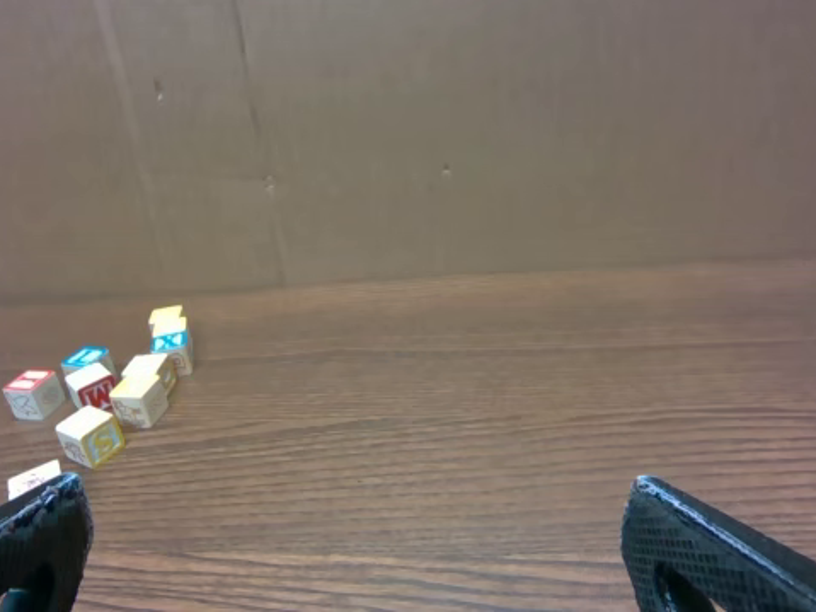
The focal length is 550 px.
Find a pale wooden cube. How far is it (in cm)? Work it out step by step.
Position in the image: (91, 433)
Opposite edges: (78, 412), (103, 460)
Size in pixels = √((103 − 78)² + (460 − 412)²) = 54 px
True size ≈ 4.0 cm
Depth = focal length × true size ÷ size in pixels = 550 × 4.0 ÷ 54 = 40.7 cm
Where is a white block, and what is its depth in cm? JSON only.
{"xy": [91, 382], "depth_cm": 44.6}
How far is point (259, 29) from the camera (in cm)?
53.9
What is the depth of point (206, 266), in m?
0.658
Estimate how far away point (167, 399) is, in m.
0.464
